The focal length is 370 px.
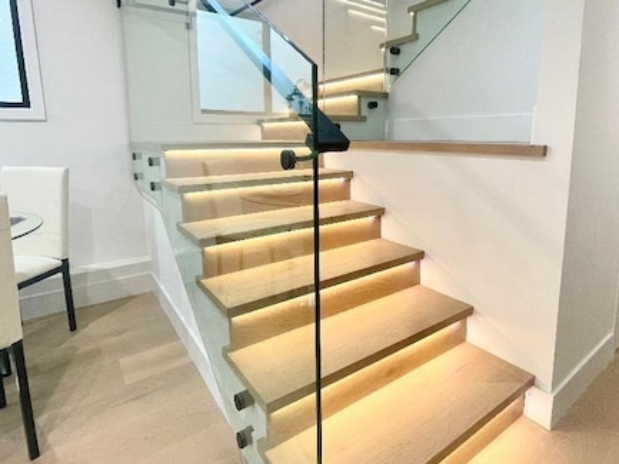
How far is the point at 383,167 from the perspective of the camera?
206 cm

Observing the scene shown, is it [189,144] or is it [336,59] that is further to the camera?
[336,59]

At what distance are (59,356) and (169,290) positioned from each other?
64 cm

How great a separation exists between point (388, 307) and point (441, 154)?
30.6 inches

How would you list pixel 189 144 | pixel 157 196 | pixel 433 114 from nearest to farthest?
pixel 189 144 < pixel 157 196 < pixel 433 114

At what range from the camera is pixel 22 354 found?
154cm

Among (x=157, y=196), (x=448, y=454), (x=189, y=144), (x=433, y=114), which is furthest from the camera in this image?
(x=433, y=114)

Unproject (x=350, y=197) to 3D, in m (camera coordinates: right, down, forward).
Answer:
(0.29, -0.24, 2.39)

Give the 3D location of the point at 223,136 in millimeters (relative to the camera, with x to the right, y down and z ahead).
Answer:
(-391, -458, 1733)

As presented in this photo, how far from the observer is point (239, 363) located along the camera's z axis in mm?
1376

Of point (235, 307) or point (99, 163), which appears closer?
point (235, 307)

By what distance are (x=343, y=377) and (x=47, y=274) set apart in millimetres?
1873

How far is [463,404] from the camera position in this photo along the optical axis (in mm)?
1440

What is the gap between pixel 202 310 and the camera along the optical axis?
1694 millimetres

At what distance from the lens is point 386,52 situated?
2.72m

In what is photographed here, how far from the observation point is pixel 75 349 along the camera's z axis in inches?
93.5

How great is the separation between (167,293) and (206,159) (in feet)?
4.15

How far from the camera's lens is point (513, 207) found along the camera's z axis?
1.45 m

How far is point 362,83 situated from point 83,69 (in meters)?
2.04

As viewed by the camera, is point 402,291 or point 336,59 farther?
point 336,59

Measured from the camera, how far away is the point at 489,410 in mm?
1401

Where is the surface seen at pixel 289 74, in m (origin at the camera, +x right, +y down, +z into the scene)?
(-0.06, -0.49, 1.09)

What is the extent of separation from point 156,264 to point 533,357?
2.49m
